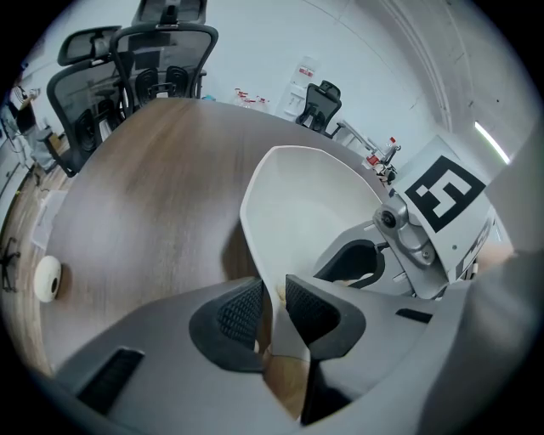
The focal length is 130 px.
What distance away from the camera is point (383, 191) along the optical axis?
597mm

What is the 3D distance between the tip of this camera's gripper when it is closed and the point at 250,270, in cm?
7.6

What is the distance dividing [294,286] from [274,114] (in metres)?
2.498

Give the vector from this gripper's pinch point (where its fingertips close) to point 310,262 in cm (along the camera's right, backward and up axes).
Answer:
(4.9, -7.7, -1.9)

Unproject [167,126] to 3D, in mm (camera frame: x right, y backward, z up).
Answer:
(-281, -244, 237)

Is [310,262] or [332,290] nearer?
[332,290]

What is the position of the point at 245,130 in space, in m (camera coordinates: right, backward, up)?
(-0.084, -0.341, 0.254)

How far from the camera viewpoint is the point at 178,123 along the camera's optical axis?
26.1 cm

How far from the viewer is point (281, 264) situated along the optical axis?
0.611 ft

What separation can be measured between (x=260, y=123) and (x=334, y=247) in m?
0.458

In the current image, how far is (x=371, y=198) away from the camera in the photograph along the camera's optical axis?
23.9cm

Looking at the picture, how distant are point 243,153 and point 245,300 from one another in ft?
0.978

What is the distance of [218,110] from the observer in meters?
0.358

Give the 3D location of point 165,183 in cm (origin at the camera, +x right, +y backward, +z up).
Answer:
(-18.5, -18.0, 5.5)

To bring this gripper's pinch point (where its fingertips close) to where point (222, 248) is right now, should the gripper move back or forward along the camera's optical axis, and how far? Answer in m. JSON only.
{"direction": "forward", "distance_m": 0.060}

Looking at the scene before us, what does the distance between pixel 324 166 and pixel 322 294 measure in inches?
10.06

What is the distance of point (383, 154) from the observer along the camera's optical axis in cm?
54.8

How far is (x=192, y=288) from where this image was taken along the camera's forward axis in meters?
0.131

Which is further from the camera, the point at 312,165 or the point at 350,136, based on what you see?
the point at 350,136

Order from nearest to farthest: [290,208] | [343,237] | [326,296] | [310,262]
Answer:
[326,296]
[343,237]
[310,262]
[290,208]

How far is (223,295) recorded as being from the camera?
2.45 inches

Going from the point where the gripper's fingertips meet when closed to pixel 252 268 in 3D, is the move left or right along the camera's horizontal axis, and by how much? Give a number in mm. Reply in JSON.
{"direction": "left", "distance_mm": 37}

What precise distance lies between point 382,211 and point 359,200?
0.577 feet

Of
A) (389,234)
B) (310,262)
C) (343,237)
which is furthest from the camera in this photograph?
(310,262)

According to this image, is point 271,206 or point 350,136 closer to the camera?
point 271,206

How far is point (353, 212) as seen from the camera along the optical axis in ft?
0.861

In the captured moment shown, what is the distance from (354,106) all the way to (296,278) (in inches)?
125.06
